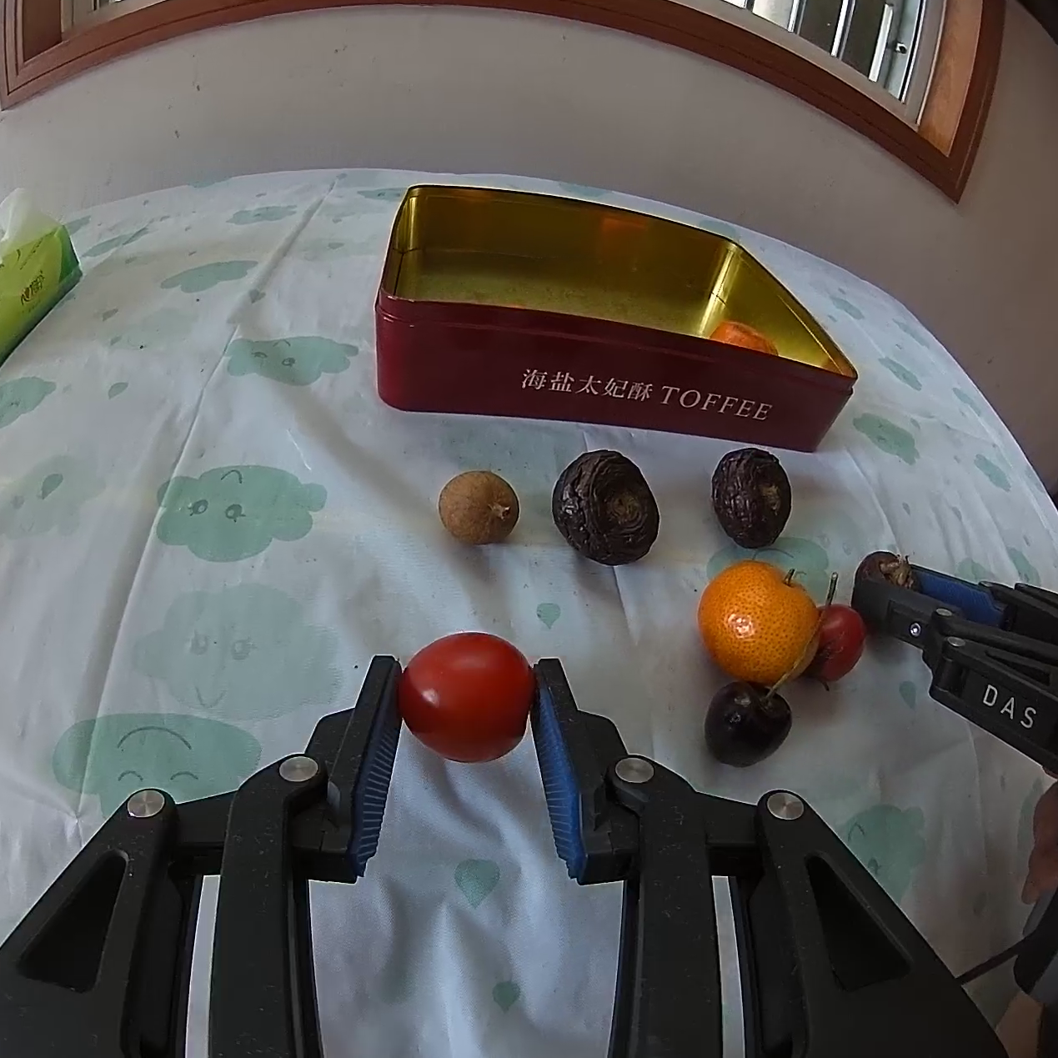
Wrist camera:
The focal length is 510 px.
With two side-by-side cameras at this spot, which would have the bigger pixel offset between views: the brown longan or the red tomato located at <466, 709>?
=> the red tomato
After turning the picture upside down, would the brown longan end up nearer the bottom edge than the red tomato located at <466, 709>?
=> yes
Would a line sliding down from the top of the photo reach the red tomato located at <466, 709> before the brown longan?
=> no
